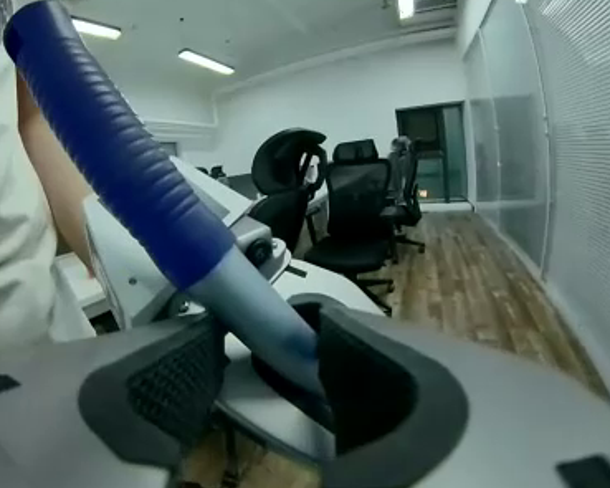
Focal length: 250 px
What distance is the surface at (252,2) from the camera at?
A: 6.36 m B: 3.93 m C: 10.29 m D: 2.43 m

D

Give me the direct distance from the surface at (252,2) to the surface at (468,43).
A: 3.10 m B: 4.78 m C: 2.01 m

A

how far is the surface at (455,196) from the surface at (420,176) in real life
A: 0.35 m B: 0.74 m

B

